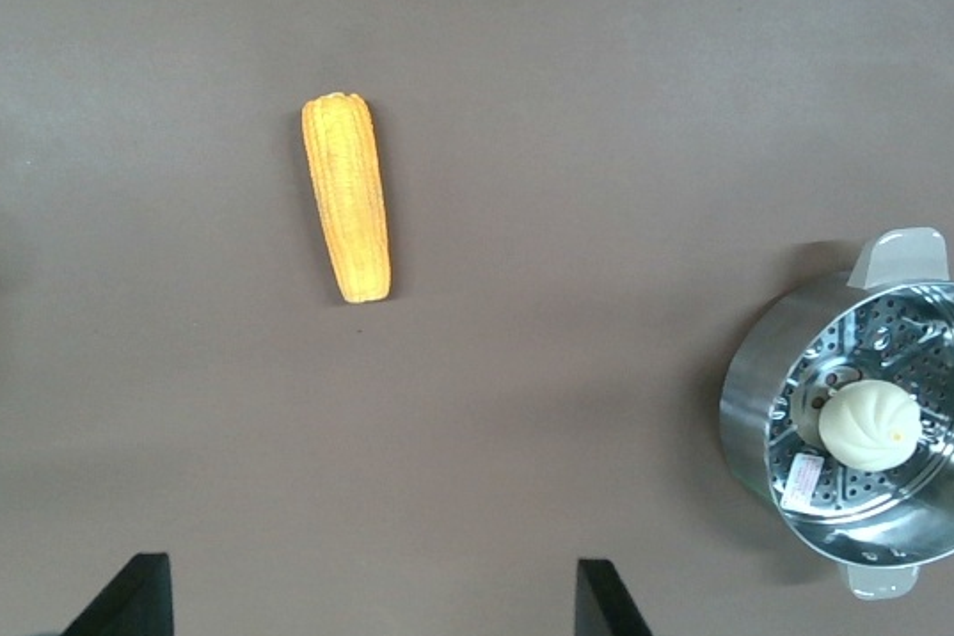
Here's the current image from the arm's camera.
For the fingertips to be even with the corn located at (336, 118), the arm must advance 13.7 inches.
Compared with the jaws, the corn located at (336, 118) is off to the left.
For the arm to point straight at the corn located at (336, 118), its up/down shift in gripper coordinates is 6.6 inches up.
